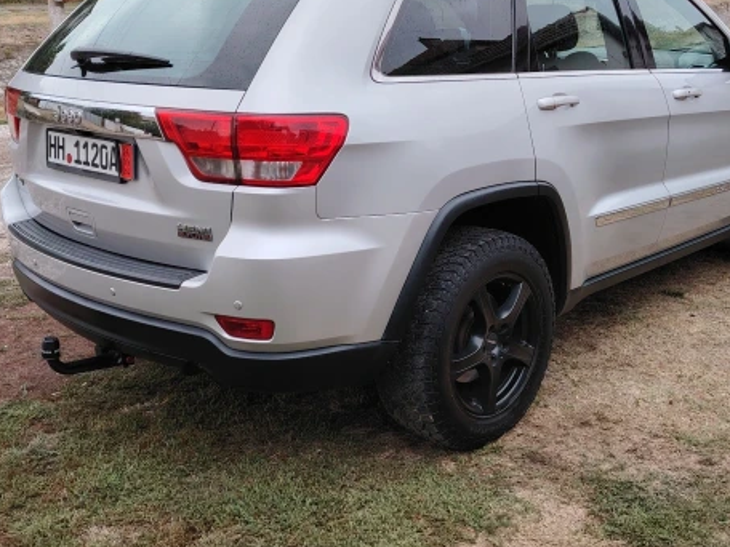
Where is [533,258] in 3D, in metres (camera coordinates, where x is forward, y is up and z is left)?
(3.13, 0.05, -0.60)

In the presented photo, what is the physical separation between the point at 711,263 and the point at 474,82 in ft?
9.46

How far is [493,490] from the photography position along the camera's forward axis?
2.92 meters

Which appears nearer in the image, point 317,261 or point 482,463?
point 317,261

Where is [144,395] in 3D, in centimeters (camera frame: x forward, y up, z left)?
(364, -49, 88)

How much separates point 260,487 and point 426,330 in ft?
2.46

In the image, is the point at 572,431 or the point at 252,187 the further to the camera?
the point at 572,431

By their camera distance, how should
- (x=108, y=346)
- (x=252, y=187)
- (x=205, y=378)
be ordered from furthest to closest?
(x=205, y=378), (x=108, y=346), (x=252, y=187)

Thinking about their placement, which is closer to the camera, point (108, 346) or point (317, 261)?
point (317, 261)

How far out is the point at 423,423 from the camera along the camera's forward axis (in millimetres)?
2951

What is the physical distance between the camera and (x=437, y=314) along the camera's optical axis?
283 cm

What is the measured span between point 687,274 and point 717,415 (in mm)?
1790

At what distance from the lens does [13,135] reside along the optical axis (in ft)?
11.3

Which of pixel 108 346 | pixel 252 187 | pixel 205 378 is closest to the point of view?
pixel 252 187

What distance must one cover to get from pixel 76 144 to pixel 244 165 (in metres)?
0.78

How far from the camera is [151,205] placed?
2.70m

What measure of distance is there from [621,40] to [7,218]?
2590 mm

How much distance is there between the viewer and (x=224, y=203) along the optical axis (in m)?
2.53

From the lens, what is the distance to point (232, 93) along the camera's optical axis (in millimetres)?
2532

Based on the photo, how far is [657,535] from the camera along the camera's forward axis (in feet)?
8.65

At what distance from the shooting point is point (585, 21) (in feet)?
11.6

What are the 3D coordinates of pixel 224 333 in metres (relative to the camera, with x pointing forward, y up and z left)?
(2.63, -0.17, 0.41)

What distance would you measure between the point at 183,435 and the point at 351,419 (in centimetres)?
62
